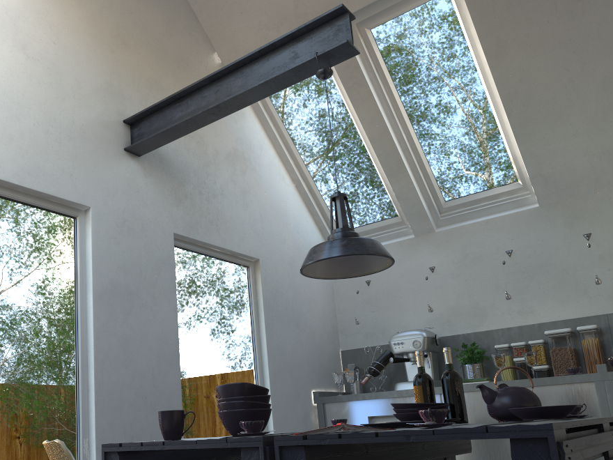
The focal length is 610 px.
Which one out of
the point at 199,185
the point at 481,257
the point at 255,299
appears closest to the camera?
the point at 199,185

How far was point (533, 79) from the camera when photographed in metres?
4.52

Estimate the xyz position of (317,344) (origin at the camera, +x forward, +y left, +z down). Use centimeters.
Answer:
(526, -9, 99)

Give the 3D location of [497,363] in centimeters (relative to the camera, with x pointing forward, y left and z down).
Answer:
(437, -129, 93)

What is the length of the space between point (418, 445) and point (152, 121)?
2.47 meters

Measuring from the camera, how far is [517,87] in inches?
180

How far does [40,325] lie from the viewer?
302cm

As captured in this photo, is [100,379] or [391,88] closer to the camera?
[100,379]

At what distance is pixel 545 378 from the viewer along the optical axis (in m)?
4.15

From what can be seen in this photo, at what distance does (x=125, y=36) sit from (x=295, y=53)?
145cm

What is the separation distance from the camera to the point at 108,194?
141 inches

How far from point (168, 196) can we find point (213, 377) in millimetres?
1274

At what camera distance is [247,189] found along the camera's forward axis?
4912 mm

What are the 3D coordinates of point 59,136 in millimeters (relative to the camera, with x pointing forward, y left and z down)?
(3367, 1389, -539)

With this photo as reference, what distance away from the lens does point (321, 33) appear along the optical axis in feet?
10.6

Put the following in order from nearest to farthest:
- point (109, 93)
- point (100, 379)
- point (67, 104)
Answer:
1. point (100, 379)
2. point (67, 104)
3. point (109, 93)

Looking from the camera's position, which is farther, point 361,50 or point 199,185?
point 361,50

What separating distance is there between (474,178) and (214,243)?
7.24 ft

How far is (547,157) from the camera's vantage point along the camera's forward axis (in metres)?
4.78

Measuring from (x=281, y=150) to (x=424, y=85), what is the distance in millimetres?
1286

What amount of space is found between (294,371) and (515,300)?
1775mm

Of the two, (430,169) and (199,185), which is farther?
(430,169)

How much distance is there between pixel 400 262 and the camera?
18.0 ft
